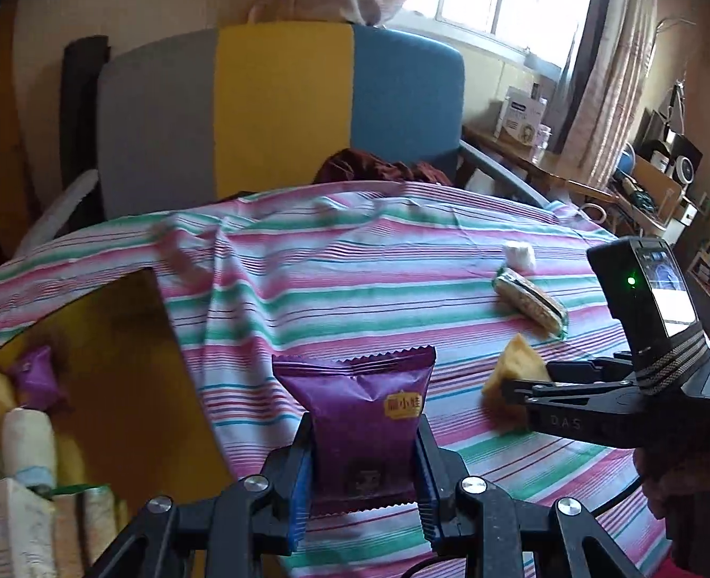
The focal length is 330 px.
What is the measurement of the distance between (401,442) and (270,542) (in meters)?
0.05

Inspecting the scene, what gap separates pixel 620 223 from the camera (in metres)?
1.41

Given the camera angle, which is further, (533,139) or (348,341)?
(533,139)

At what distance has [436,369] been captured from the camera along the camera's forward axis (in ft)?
0.86

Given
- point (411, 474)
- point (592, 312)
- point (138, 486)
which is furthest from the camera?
point (592, 312)

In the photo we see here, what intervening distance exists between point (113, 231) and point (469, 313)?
0.48 m

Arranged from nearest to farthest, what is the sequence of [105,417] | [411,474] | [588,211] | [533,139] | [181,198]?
[411,474] → [105,417] → [181,198] → [588,211] → [533,139]

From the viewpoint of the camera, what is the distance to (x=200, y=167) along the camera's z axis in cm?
79.2

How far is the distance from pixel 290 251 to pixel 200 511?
0.32 metres

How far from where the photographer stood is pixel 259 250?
37.2 centimetres

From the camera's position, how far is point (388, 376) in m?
0.10

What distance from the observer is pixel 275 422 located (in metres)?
0.20

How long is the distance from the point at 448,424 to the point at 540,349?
0.15m

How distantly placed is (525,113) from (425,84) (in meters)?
0.46

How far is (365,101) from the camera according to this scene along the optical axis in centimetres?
82.6

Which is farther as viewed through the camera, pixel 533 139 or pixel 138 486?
pixel 533 139

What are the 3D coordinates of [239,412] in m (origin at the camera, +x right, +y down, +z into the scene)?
(-0.083, 0.085, 0.209)

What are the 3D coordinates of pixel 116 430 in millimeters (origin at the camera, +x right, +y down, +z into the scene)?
(-185, 99, 182)

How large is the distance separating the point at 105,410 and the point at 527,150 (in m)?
1.42

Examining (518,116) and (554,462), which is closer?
(554,462)

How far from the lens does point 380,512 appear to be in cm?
16.1

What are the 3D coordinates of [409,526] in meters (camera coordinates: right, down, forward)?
(0.033, 0.142, 0.157)

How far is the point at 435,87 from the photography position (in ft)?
2.79
